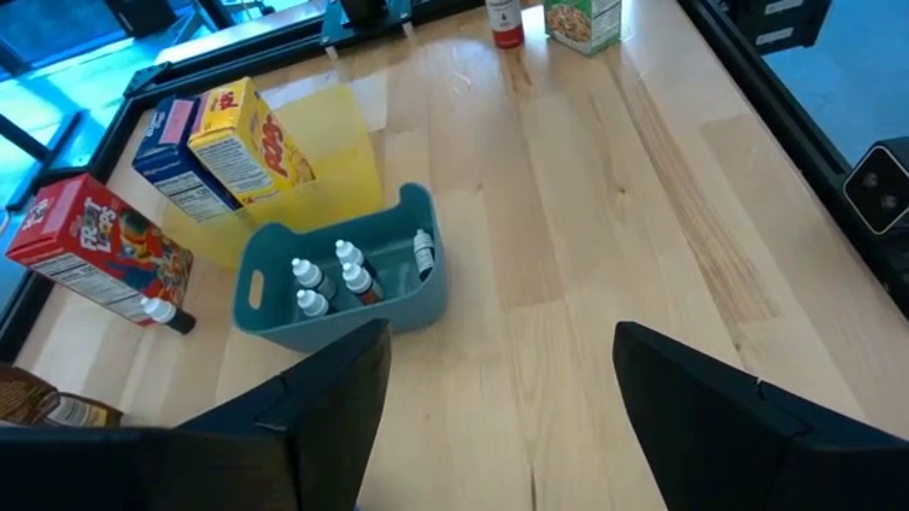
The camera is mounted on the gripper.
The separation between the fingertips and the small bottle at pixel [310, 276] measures two hundred seventy-three millimetres.
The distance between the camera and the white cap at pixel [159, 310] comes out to three hundred seventy-eight millimetres.
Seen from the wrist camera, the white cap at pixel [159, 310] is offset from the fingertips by two hundred fifty-nine millimetres left.
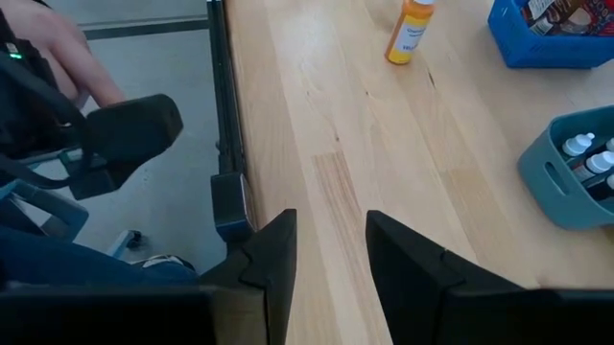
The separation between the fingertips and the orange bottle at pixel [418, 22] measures three hundred thirteen millimetres.
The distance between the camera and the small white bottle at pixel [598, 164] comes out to three hundred one millimetres.
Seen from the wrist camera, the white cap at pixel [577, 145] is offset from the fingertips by two hundred fifty-seven millimetres right.
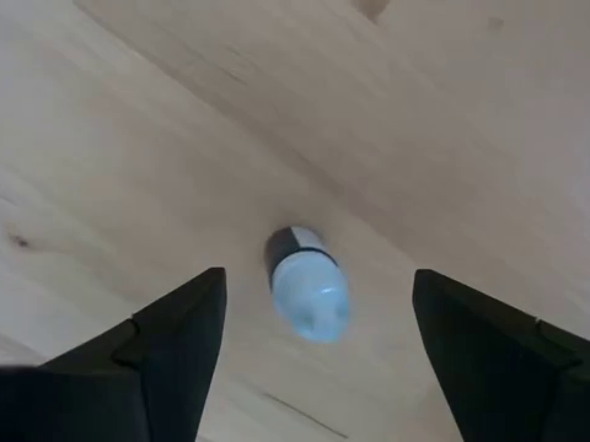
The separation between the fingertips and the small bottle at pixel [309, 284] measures twenty millimetres.
